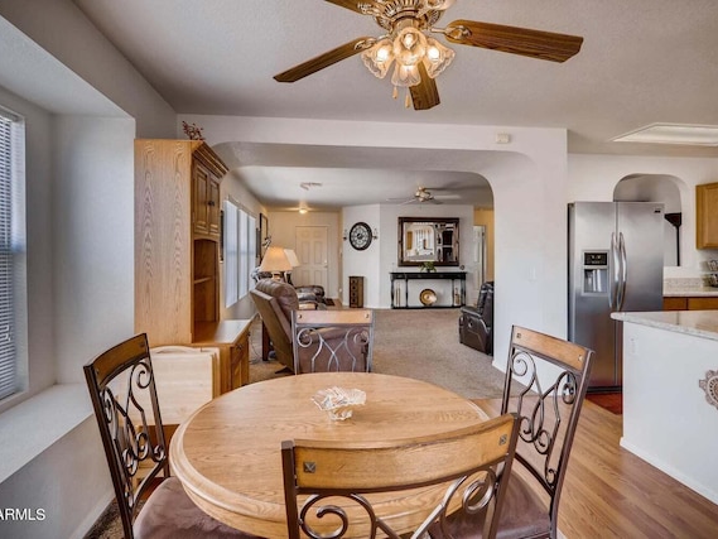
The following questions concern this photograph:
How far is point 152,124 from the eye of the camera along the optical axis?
8.40 ft

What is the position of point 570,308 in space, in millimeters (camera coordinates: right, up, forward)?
(2049, -378, 3596)

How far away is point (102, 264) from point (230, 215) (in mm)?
3061

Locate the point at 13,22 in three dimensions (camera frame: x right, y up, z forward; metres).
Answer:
(-1.29, 0.92, 1.37)

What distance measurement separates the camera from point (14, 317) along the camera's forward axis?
197 centimetres

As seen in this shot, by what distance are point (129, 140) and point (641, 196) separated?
619cm

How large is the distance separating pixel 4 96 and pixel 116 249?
0.90 metres

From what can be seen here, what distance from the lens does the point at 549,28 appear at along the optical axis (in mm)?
1926

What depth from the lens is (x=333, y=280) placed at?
1021 cm

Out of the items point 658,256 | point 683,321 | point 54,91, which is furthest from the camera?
point 658,256

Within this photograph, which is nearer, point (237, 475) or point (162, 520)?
point (237, 475)

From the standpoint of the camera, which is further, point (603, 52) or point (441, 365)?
point (441, 365)

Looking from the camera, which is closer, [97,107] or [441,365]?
[97,107]

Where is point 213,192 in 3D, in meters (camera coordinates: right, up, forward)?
(-1.09, 0.58, 2.78)

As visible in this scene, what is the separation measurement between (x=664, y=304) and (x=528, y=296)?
1.56m

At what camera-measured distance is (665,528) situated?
179 centimetres

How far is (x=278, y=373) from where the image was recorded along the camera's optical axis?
4.07m

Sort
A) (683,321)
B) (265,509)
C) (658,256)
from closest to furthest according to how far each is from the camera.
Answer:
(265,509)
(683,321)
(658,256)

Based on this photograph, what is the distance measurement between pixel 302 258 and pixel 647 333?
8.40 meters

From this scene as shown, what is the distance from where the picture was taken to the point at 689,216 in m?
4.61

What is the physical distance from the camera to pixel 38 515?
1.50m

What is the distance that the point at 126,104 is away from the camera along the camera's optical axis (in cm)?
220

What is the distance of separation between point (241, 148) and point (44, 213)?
1654mm
